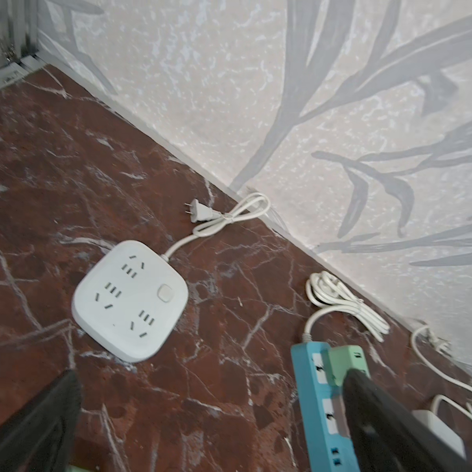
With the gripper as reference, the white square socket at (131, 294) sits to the left.
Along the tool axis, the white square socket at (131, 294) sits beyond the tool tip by 0.16 meters.
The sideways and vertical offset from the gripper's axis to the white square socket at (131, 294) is 0.08 meters left and 0.08 meters down.
